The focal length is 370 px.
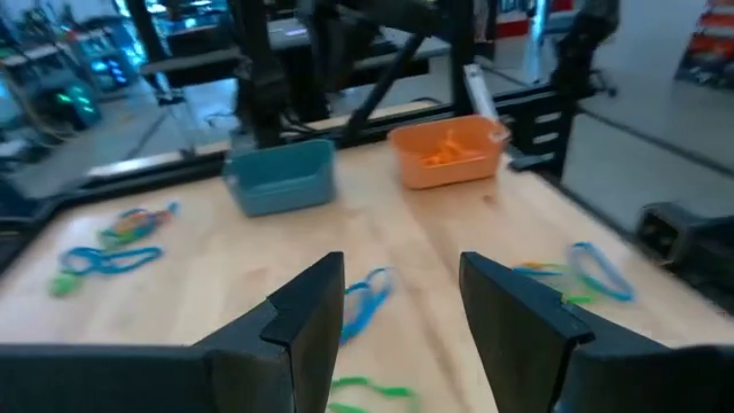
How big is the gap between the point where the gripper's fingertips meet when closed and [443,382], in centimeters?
21.1

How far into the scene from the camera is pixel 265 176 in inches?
22.61

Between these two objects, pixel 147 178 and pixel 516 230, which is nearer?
pixel 516 230

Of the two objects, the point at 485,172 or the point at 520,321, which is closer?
the point at 520,321

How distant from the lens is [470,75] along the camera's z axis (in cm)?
65.0

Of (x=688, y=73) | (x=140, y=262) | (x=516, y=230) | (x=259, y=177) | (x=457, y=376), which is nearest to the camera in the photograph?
(x=457, y=376)

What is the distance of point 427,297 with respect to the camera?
13.97 inches

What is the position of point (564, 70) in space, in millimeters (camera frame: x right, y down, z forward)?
(380, -272, 720)

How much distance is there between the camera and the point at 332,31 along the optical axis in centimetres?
35.6

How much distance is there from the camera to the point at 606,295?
12.91 inches

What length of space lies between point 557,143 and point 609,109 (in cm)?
241.4

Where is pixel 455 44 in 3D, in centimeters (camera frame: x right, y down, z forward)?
(14.7, -28.5, 63.5)

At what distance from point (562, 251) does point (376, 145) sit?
37.8cm

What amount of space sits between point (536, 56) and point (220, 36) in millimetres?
3523

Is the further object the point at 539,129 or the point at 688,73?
the point at 688,73

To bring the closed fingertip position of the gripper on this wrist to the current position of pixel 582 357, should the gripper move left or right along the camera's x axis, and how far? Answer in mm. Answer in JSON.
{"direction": "right", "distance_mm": 22}

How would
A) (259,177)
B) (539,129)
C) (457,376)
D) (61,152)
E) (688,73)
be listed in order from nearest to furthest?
(457,376) < (259,177) < (539,129) < (688,73) < (61,152)

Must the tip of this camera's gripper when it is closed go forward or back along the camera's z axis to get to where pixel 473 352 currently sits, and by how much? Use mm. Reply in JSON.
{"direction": "forward", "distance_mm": 190}

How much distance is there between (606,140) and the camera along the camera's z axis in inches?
89.56

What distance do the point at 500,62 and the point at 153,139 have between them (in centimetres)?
345.3

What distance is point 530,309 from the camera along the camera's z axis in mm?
71

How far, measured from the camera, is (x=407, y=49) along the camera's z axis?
2.014ft

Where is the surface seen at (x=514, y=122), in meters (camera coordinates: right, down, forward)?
(0.278, -0.170, 0.714)

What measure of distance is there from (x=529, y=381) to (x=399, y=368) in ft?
0.799

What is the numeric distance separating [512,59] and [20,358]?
13.811 feet

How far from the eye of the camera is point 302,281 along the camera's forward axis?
0.083 meters

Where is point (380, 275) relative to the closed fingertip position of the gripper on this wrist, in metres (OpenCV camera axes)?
(0.000, 0.049, 0.278)
